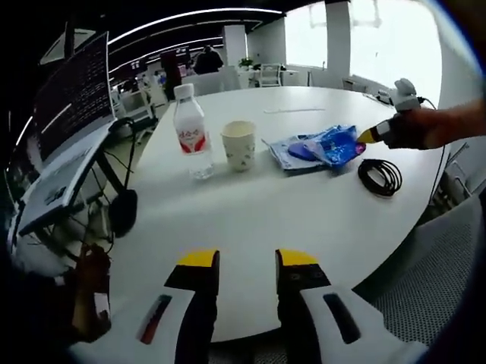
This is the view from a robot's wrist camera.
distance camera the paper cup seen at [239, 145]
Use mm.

Somewhere near 264 mm.

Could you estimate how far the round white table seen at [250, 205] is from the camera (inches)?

Maybe 9.8 in.

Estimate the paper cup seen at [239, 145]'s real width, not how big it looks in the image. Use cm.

That'd be about 5.4 cm.

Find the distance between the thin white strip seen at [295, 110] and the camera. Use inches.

Depth: 23.2 in.

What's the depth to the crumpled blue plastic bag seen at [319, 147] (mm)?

The camera is 287 mm from the crumpled blue plastic bag seen at [319, 147].

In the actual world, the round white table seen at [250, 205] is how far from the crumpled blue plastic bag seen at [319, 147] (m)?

Around 0.174 m, point to point.

